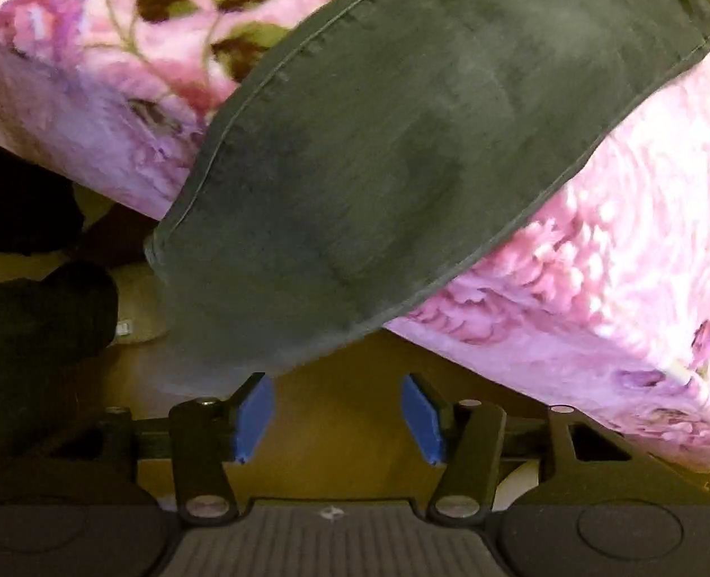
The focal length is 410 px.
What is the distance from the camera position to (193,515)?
52 millimetres

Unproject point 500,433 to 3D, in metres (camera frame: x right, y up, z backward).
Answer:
(0.031, -0.030, -0.082)

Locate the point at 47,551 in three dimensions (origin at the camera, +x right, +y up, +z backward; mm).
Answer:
(-41, -35, -37)

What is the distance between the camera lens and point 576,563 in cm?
4.2

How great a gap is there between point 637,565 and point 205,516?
0.204 ft

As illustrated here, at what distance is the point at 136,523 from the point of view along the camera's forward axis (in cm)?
4.8

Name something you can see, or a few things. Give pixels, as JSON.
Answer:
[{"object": "hanging trouser leg", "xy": [393, 142]}]

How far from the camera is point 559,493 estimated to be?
0.188 feet

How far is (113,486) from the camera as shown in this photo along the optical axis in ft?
0.178

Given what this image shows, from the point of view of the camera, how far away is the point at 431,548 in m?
0.049

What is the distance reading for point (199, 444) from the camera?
0.074 metres

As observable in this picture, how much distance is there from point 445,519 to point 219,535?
32mm

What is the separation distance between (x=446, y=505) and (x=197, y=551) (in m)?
0.037

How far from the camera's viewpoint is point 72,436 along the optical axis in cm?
7.4

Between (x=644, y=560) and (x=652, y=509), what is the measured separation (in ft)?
0.041
